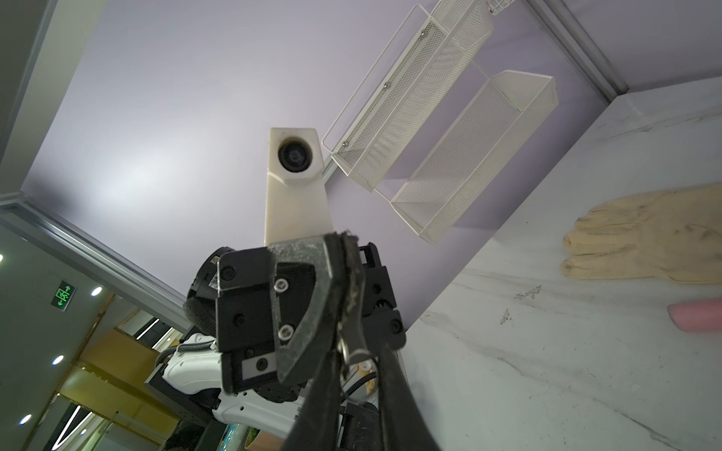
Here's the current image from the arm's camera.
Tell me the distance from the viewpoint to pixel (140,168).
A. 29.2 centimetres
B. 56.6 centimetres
B. 56.6 centimetres
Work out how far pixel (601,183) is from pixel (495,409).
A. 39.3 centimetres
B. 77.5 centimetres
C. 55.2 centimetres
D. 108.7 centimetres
A. 39.3 centimetres
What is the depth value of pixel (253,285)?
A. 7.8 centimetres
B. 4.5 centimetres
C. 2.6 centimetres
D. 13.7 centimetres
D. 13.7 centimetres
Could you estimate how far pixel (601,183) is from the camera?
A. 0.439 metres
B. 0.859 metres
A. 0.439 metres
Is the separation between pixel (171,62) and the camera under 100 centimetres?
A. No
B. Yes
B. Yes
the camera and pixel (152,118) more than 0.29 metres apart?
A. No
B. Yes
B. Yes
